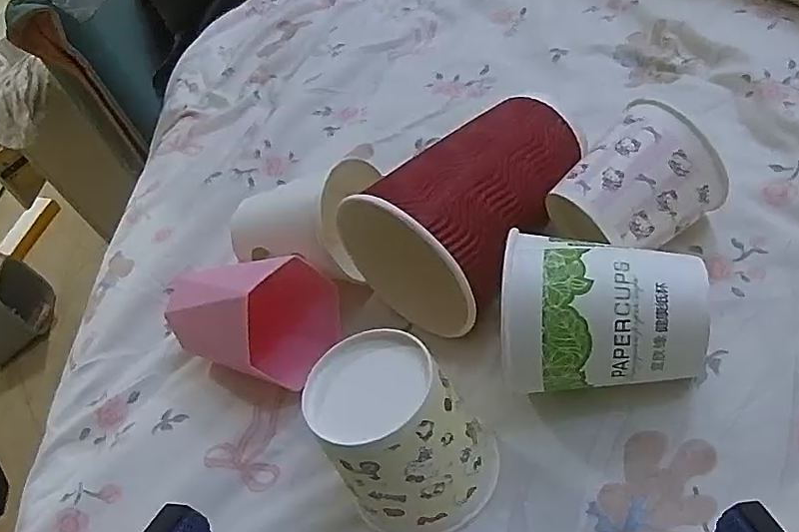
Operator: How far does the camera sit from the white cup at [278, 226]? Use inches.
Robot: 12.9
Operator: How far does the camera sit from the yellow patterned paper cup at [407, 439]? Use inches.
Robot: 8.5
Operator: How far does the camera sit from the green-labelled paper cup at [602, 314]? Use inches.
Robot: 9.1
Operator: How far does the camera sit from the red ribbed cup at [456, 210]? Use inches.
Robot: 10.6
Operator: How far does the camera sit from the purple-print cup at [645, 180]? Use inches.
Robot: 10.5
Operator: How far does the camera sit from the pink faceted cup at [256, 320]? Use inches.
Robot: 11.2
